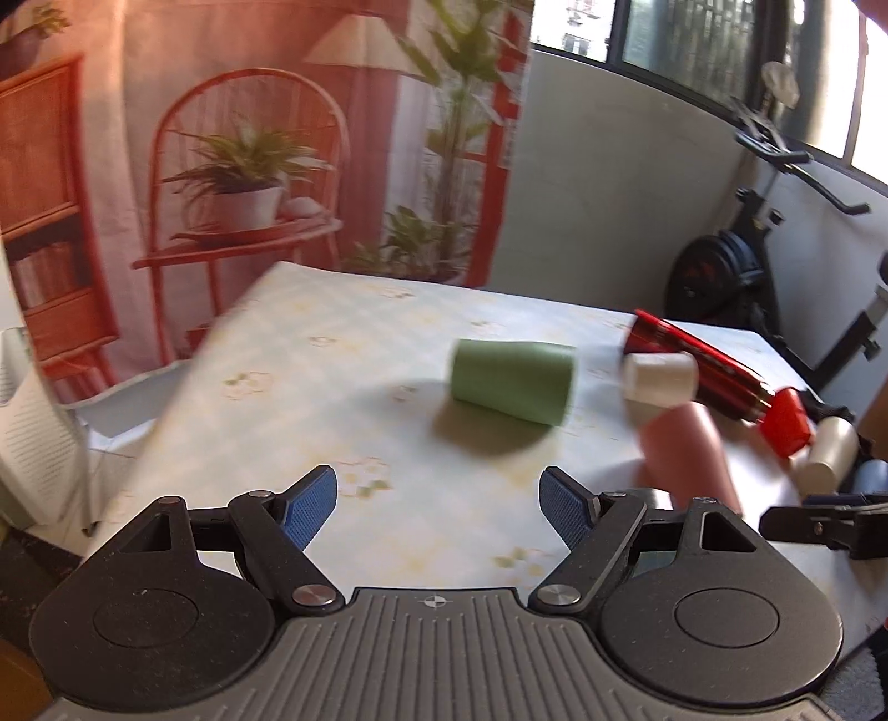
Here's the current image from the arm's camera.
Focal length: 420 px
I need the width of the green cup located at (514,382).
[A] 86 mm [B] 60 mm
[B]
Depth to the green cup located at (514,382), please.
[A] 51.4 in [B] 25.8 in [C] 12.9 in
[C]
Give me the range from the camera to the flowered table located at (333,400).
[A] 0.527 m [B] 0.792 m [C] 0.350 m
[C]
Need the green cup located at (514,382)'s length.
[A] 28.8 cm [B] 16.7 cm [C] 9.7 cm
[C]
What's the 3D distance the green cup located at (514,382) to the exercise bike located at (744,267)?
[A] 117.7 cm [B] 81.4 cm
[A]
